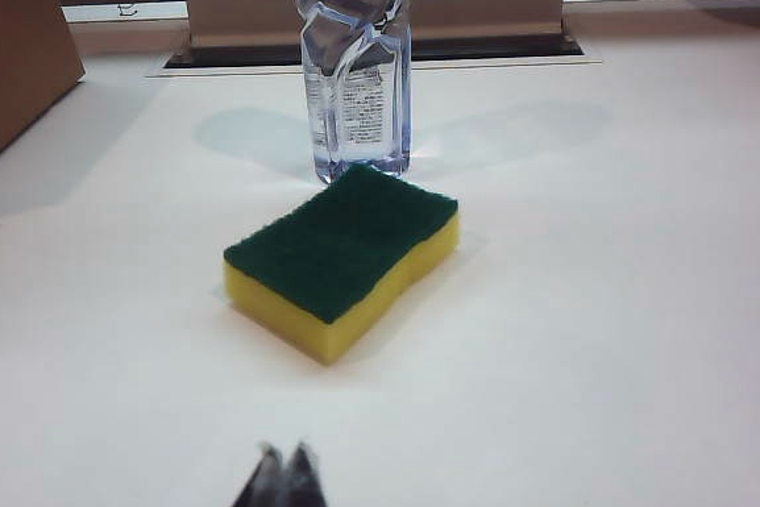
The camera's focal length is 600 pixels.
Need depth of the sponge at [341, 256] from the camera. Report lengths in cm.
Looking through the camera, the sponge at [341, 256] is about 28.2 centimeters away.
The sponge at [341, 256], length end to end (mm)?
A ruler laid along the sponge at [341, 256] would read about 108 millimeters.
